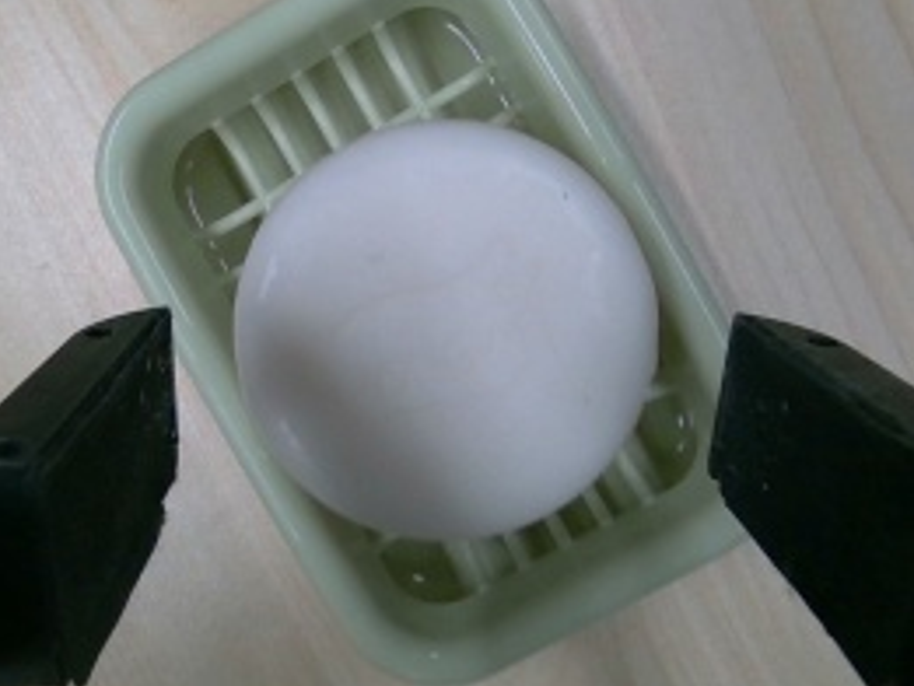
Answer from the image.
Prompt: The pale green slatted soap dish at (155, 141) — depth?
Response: Around 14 centimetres.

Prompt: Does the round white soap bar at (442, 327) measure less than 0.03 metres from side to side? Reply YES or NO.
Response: NO.

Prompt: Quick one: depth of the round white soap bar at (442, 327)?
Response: Roughly 11 centimetres from the viewpoint.

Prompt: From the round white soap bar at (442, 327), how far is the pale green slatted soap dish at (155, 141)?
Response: About 6 centimetres apart.

